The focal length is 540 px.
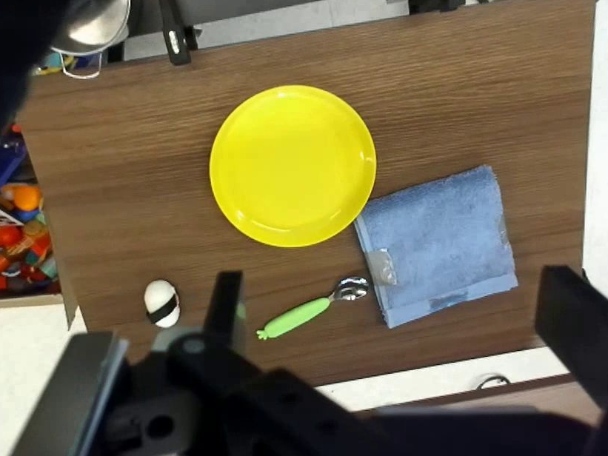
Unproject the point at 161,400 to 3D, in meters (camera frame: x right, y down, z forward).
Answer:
(-0.029, 0.035, 0.110)

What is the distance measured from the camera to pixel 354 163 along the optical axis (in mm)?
628

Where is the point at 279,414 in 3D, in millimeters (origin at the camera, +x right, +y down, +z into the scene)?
(-4, 30, 86)

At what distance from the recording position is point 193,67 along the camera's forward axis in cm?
57.7

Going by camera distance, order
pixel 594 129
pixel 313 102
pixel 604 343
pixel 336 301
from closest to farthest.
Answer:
1. pixel 604 343
2. pixel 313 102
3. pixel 336 301
4. pixel 594 129

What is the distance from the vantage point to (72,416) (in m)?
0.092

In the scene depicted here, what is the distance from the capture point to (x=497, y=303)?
0.729 meters

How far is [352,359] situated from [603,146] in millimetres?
1093

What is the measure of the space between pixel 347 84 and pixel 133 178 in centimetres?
26.3

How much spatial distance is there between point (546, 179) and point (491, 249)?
10.9 cm

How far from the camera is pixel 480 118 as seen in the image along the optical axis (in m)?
0.631

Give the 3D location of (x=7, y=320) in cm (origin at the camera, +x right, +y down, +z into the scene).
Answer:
(-77.4, 24.3, 141.5)

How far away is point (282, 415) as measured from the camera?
86 millimetres

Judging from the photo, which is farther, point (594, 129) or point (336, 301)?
point (594, 129)

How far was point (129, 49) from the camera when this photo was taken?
0.576m

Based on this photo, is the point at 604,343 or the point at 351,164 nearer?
the point at 604,343

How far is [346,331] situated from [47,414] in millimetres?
642

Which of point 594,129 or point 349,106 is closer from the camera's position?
point 349,106

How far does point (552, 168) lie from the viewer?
662 mm

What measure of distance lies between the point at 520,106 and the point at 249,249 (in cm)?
35.9

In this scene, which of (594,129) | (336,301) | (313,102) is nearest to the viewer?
(313,102)

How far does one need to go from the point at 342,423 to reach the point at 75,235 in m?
0.615

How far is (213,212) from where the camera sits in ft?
2.099
